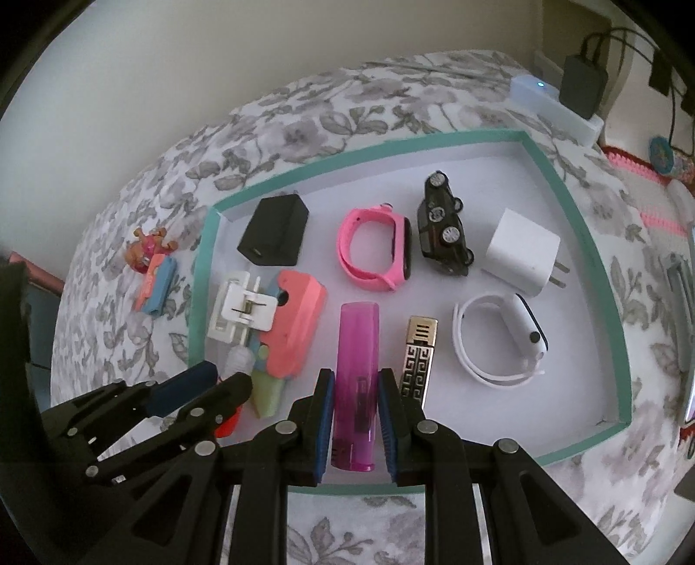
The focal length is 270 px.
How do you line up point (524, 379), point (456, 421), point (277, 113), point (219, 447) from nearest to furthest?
point (219, 447), point (524, 379), point (456, 421), point (277, 113)

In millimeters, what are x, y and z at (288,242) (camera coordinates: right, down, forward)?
(-45, -45, 183)

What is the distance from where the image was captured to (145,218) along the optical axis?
1.065ft

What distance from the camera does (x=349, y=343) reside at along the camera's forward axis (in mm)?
124

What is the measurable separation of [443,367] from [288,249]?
130mm

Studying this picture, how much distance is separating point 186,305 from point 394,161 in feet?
0.77

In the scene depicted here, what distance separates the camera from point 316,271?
193mm

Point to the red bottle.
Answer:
(227,426)

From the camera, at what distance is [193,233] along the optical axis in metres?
0.26

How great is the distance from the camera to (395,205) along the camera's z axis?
0.19 metres

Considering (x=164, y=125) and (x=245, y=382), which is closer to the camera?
(x=245, y=382)

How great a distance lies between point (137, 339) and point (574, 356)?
16.50 inches

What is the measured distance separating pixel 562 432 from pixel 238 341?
0.716ft

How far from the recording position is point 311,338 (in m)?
0.17

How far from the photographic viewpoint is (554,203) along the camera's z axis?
14.8cm

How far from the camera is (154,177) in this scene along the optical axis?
1.221 feet

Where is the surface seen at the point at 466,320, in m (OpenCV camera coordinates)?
(0.070, 0.009, 0.154)

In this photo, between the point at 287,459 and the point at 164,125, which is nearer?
the point at 287,459
